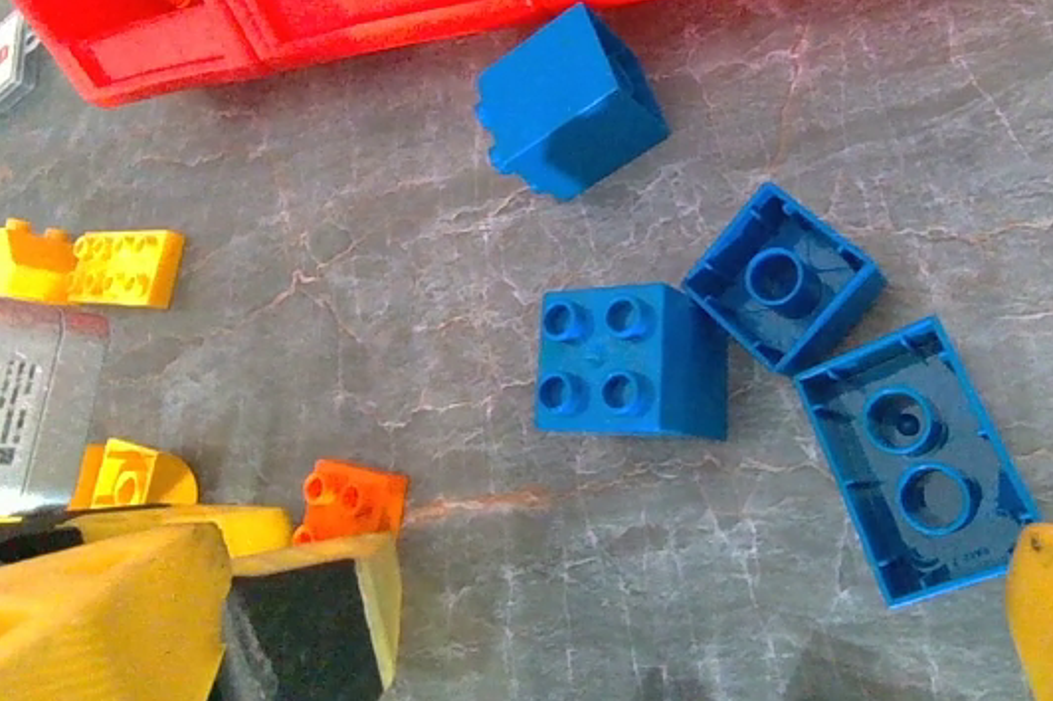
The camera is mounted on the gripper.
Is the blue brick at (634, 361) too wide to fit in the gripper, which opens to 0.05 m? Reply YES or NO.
NO
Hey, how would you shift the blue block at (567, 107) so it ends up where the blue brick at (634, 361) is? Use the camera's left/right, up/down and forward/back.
0.017 m right, 0.061 m down and 0.034 m back
